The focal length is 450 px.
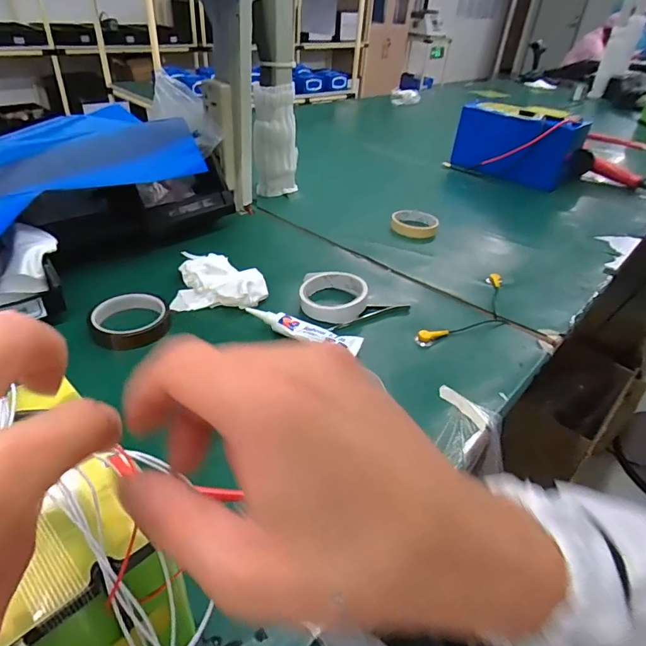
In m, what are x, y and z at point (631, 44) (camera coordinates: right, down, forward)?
(1.113, -1.004, 1.618)

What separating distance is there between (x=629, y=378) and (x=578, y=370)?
0.413 feet

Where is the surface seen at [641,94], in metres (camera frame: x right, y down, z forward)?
(1.108, -0.795, 1.560)

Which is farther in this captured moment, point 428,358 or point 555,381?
point 555,381

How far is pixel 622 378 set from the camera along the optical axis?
42.23 inches

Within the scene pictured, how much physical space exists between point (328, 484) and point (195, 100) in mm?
782

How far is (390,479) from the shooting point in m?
0.130

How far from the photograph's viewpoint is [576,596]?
0.156 m

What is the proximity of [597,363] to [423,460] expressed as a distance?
3.618 feet

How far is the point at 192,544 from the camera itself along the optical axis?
13.5cm

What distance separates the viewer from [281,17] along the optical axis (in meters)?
0.710

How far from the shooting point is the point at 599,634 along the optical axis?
0.154 meters

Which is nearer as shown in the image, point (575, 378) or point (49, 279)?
point (49, 279)

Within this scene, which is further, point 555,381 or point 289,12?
point 555,381

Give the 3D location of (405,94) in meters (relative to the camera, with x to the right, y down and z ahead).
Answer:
(0.308, -0.852, 1.678)

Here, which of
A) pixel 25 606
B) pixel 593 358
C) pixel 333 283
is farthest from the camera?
pixel 593 358

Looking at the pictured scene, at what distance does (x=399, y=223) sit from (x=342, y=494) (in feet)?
2.390

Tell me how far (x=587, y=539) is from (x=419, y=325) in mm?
415

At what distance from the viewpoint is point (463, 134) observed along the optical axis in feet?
3.429

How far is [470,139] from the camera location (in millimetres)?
1031

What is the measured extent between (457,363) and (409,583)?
43.2 cm

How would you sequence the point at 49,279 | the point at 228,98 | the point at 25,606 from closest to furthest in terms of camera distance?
the point at 25,606 → the point at 49,279 → the point at 228,98

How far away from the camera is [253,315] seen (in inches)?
22.09
